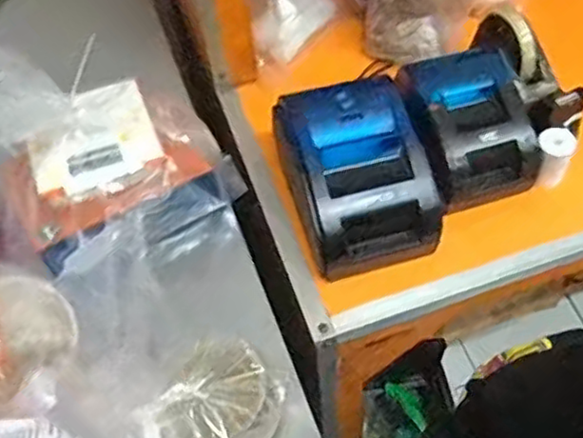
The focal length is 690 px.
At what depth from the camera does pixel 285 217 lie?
72.3 cm

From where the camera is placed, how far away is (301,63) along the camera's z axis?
0.858m

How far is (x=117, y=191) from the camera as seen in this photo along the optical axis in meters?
0.622

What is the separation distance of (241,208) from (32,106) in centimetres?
22.4

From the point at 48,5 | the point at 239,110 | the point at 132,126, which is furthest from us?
the point at 48,5

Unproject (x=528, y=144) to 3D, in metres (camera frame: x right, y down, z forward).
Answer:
(0.246, -0.078, 0.692)

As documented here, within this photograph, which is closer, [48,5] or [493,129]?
[493,129]

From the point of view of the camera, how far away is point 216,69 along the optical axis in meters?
0.815

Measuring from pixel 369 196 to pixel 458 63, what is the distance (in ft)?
0.620

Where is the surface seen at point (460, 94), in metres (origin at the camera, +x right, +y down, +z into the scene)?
(0.176, -0.129, 0.703)

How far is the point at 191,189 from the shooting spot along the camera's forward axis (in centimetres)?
67.2

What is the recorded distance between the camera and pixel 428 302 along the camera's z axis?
2.178 ft

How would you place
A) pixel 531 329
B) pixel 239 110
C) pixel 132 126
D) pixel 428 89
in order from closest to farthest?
pixel 132 126 → pixel 428 89 → pixel 239 110 → pixel 531 329

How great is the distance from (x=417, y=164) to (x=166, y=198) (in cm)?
23.8

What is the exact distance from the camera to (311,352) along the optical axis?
25.39 inches

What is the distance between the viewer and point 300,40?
0.861m

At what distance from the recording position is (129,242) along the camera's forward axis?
26.12 inches

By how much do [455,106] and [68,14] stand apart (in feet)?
1.775

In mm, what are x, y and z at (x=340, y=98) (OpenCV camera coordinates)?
(49, -118, 681)

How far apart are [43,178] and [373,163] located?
29.0cm

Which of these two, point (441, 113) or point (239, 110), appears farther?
point (239, 110)

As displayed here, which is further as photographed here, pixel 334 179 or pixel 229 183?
pixel 229 183

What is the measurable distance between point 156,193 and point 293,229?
0.143 metres
